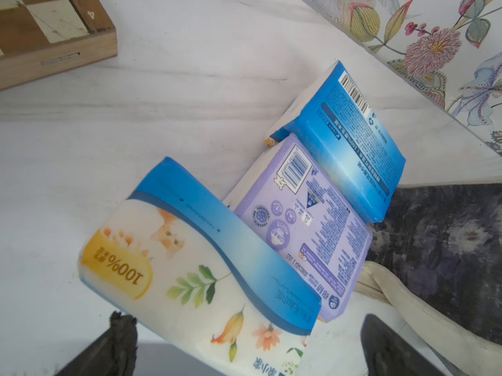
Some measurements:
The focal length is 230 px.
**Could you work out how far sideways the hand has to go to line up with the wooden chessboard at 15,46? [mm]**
left: 146 mm

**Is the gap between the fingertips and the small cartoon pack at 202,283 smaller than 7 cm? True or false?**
true

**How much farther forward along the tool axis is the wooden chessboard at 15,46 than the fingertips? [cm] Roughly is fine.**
11 cm

